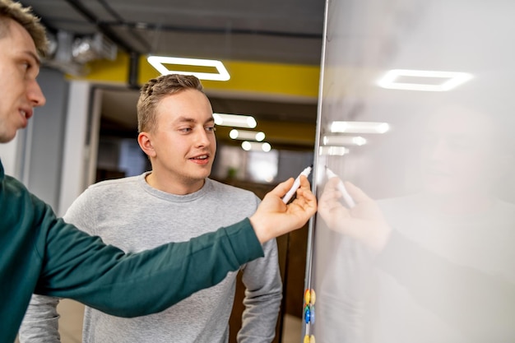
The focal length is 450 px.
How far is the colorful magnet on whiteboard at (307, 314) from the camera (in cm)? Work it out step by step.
Opposite edges: (307, 305), (307, 323)
Actual size ~ 4.4 cm
Size in the image = 323 - 305 = 18 px
Distance from the camera = focal length * actual size / size in the image = 450 * 4.4 / 18 = 110.0 cm
